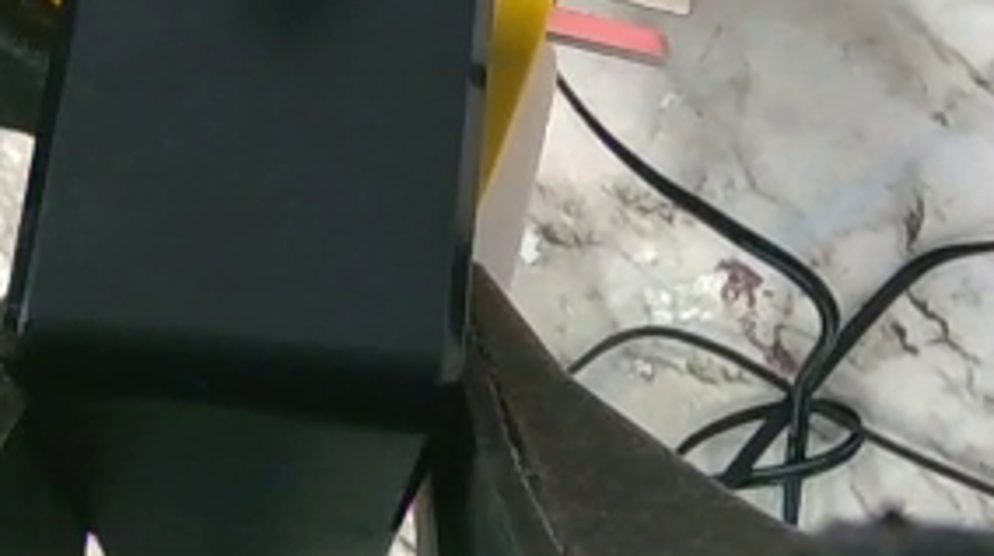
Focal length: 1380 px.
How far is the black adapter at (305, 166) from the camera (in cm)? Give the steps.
True size ~ 3.0 cm
Endpoints: (40, 139), (479, 185)
Apparent size = sqrt((479 - 40)**2 + (185 - 139)**2) = 441 px
Depth = focal length * true size / apparent size = 1380 * 3.0 / 441 = 9.4 cm
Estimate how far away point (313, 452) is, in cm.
9.8
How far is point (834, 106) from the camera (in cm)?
26.2
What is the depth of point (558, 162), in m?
0.293
